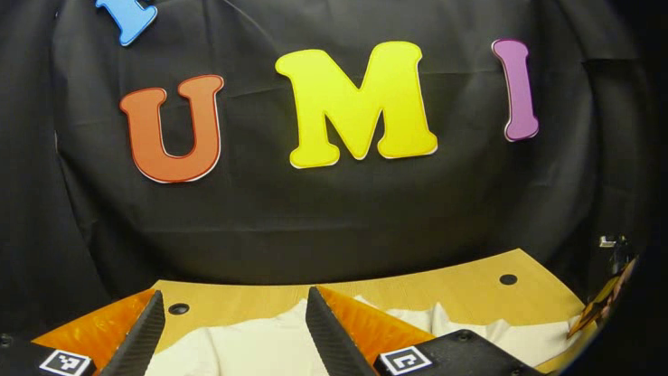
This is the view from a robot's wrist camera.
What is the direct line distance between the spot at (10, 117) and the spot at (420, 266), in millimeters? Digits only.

1288

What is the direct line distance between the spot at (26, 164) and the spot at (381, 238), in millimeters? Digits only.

1038

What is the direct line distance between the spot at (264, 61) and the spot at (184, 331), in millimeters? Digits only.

738

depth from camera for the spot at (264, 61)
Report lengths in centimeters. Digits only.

59.7

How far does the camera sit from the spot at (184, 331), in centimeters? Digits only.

52.4

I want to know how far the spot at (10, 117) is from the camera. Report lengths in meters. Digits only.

0.404

